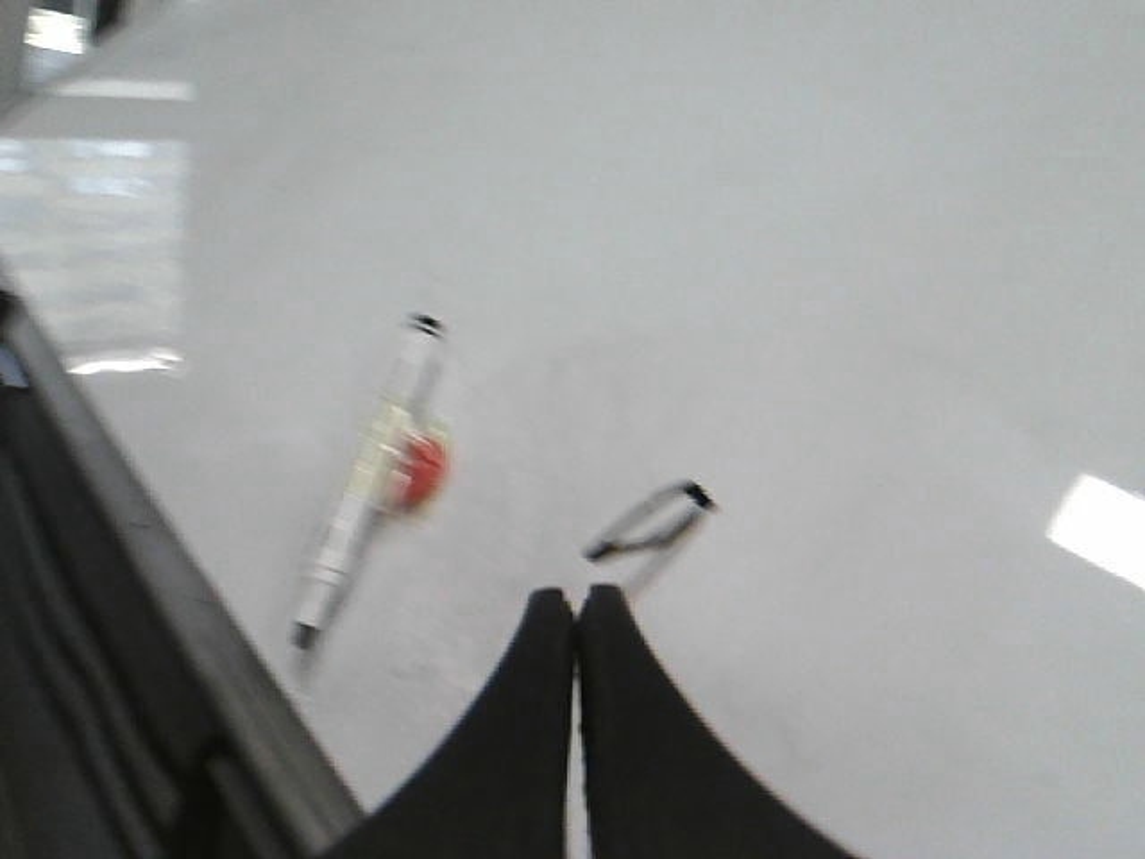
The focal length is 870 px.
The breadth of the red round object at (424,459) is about 1.8 centimetres.
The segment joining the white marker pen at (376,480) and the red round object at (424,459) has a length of 2.3 centimetres.
